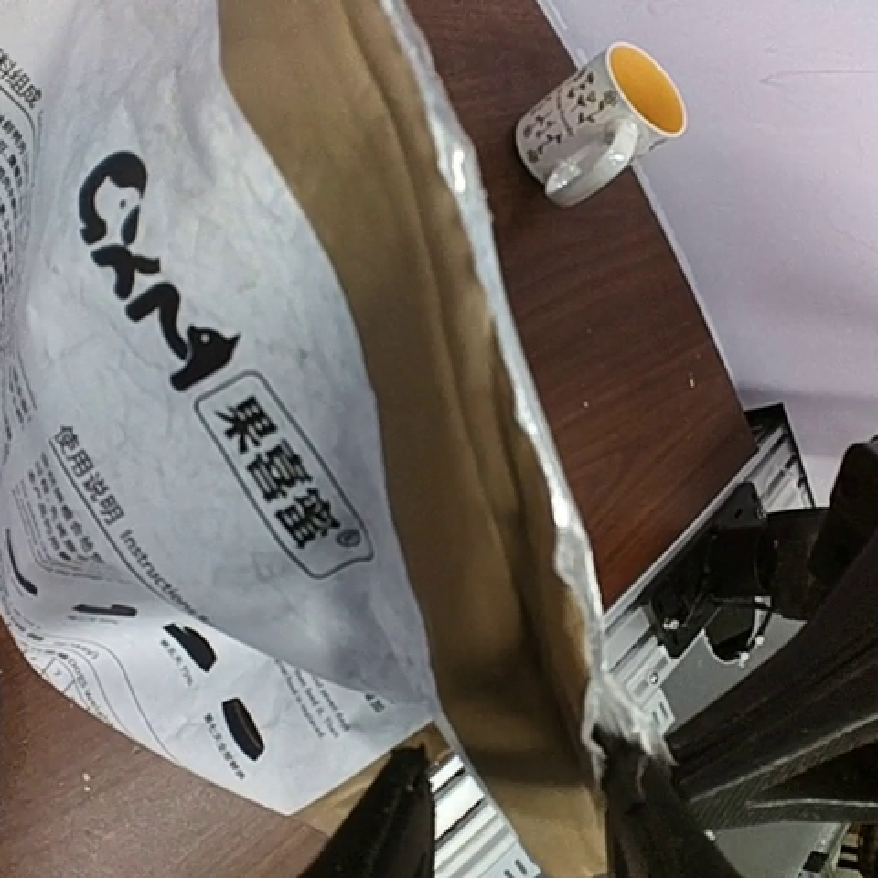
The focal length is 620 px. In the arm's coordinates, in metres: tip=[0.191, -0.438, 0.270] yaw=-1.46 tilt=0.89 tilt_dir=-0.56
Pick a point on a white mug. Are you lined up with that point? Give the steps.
White mug: pixel (619, 108)
Spot straight below the gripper: (522, 777)
Gap right in the image ~ 0.188 m
Gap up in the image ~ 0.362 m
Image right, in the arm's axes = (cos(yaw), sin(yaw)) = (cos(-1.46), sin(-1.46)) = (0.111, -0.994)
Image up, in the arm's axes = (-sin(yaw), cos(yaw)) = (0.994, 0.111)
Move = gap right * image right + gap up * image up = 0.188 * (0.111, -0.994) + 0.362 * (0.994, 0.111) = (0.381, -0.147) m
Target = tip + move = (0.191, -0.438) + (0.381, -0.147) = (0.572, -0.585) m
Length of the move = sqrt(0.381**2 + (-0.147)**2) = 0.408 m
Lined up (within 0.02 m)? 0.408 >= 0.02, so no
